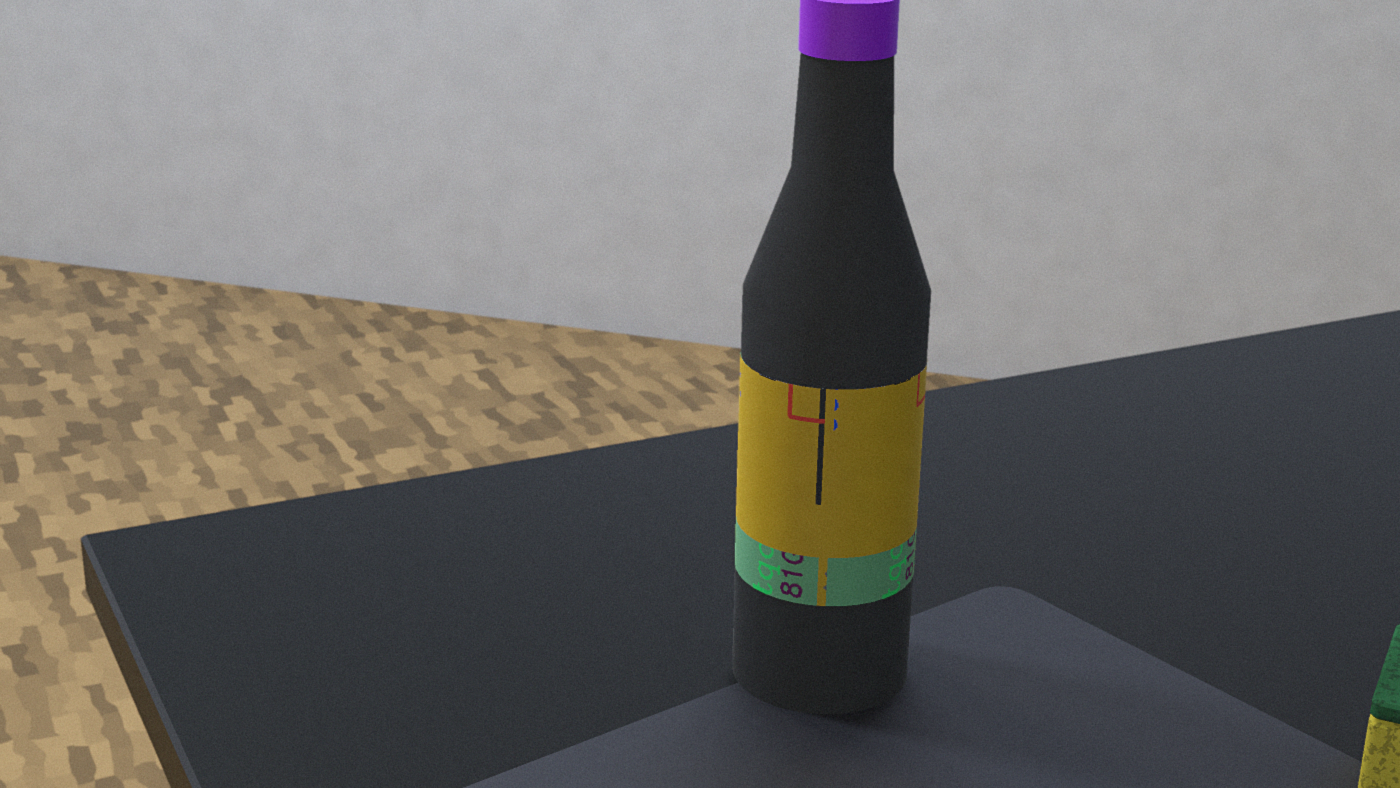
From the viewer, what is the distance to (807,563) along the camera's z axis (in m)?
0.64

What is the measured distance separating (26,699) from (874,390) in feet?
6.22

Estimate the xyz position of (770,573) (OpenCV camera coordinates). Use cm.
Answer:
(2.3, 5.8, 64.8)

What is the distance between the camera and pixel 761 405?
2.071 ft

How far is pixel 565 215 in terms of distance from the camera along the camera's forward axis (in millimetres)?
3417

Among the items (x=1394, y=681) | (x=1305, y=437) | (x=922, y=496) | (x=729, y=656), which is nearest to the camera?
(x=1394, y=681)

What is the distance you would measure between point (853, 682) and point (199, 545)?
0.27m

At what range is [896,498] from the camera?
2.099 feet

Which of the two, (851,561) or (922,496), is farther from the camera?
(922,496)

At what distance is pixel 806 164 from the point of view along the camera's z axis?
611 millimetres

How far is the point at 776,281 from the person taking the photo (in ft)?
2.02

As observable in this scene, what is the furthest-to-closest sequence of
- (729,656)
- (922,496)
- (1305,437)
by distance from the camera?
(1305,437), (922,496), (729,656)

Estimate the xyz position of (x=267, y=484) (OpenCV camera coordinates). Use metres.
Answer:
(-0.616, 0.129, 2.852)

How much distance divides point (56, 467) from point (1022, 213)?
151.9cm

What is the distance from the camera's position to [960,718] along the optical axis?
0.66m

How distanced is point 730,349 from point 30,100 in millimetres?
1382

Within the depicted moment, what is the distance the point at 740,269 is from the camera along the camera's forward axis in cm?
335.4

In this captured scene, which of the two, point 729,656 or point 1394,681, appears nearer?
point 1394,681

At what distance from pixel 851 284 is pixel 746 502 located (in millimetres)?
86

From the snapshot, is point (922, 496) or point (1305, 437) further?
point (1305, 437)

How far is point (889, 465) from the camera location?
63.3 centimetres

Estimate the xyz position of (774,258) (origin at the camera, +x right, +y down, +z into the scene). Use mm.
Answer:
(23, -42, 618)

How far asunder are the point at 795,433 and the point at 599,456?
0.25 meters
